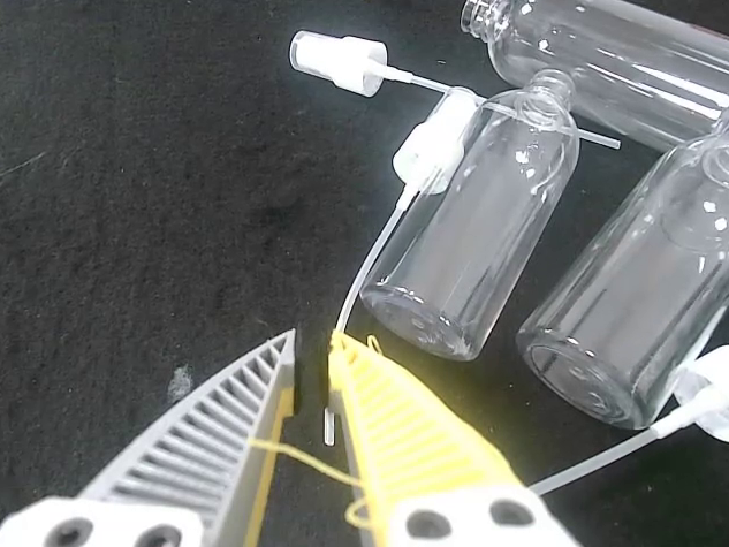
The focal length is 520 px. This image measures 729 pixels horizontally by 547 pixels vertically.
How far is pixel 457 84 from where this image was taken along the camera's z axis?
24.0 cm

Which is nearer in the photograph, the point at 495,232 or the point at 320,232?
the point at 495,232

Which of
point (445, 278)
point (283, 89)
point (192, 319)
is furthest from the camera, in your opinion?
point (283, 89)

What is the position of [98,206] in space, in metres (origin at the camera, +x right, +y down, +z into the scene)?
(-0.124, -0.031, 0.241)

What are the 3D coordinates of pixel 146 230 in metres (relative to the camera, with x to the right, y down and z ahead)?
(-0.097, -0.019, 0.229)

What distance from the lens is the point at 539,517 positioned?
0.251 feet

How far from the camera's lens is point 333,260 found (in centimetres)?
20.7

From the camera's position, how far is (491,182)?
0.180 meters

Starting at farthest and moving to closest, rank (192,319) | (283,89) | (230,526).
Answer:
(283,89)
(192,319)
(230,526)

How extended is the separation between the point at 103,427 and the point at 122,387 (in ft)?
0.050

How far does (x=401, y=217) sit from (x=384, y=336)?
5.1cm

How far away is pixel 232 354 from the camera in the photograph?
0.640ft

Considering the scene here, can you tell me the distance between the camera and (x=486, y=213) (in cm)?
17.5

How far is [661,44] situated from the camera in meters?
0.187

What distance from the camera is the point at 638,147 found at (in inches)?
8.35

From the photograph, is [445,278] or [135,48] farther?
[135,48]

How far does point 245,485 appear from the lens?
8.6 cm

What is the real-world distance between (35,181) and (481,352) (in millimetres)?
230

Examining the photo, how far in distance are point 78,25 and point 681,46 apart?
1.043ft

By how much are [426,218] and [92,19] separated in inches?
10.47

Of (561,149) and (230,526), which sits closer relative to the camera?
(230,526)

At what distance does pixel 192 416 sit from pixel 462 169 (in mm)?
128

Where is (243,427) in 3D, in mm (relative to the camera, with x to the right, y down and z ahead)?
(-22, 28, 95)
